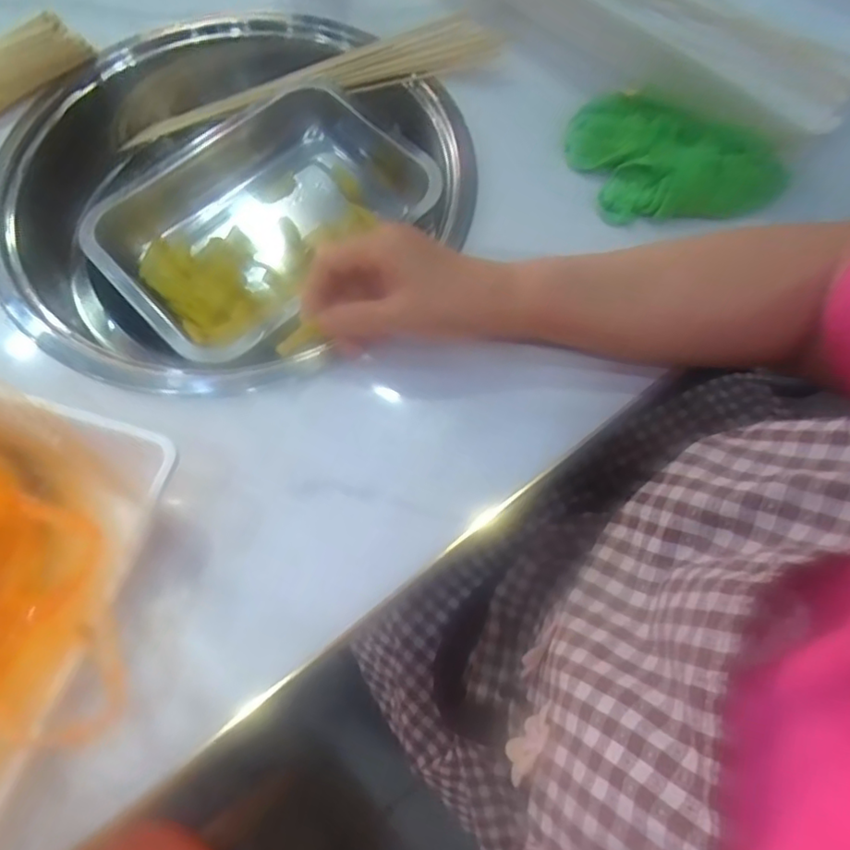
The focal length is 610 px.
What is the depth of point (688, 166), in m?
0.484
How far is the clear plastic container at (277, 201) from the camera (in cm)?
52.9
